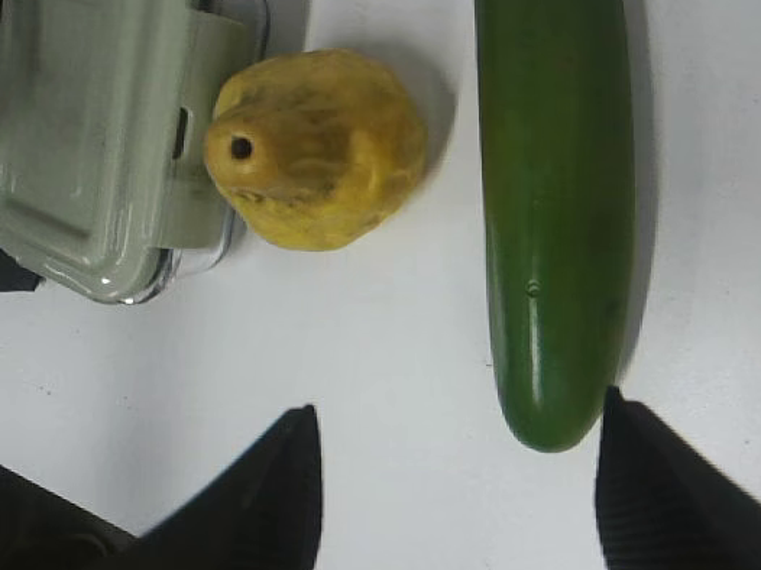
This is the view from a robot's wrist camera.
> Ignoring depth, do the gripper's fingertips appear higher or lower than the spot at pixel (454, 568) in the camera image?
In the camera image, the gripper's fingertips appear higher than the spot at pixel (454, 568).
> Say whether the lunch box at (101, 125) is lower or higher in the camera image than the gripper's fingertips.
In the camera image, the lunch box at (101, 125) appears higher than the gripper's fingertips.
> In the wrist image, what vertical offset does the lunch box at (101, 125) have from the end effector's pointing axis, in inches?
The lunch box is 1.0 inches up.
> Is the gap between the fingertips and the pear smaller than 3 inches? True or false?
False.
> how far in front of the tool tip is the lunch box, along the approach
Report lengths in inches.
The lunch box is 6.4 inches ahead.
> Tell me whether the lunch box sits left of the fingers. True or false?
True.
